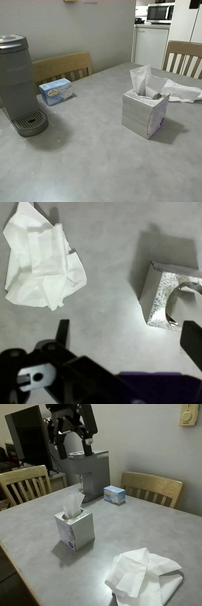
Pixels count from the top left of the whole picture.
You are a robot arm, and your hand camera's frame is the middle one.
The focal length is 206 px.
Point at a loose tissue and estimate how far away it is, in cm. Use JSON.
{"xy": [43, 266], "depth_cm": 49.6}
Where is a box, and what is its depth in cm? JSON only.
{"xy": [157, 309], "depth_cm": 40.2}
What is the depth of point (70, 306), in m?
0.572
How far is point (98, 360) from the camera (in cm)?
61.9
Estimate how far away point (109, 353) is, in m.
0.605
